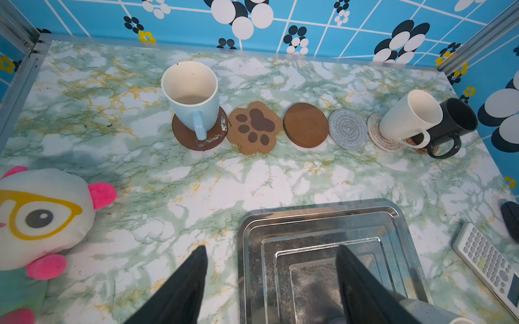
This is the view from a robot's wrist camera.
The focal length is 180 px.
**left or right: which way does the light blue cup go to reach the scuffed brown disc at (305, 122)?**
Right

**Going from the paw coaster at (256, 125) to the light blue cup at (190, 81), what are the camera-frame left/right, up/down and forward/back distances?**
Left: 115 mm; up: 61 mm; back: 88 mm

